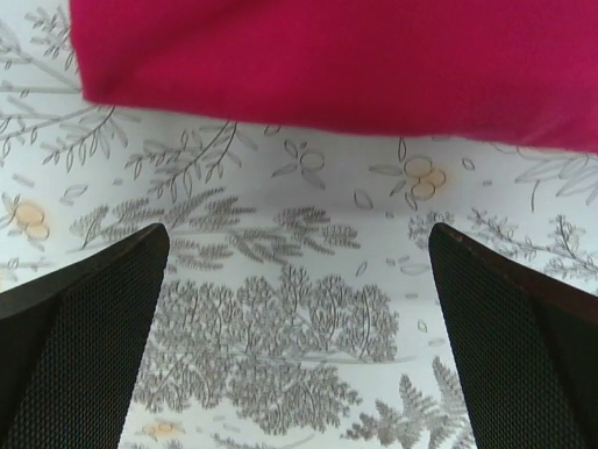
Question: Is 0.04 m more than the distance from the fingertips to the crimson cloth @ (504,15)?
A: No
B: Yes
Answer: A: No

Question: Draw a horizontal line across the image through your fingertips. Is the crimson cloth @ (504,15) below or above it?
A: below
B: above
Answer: B: above

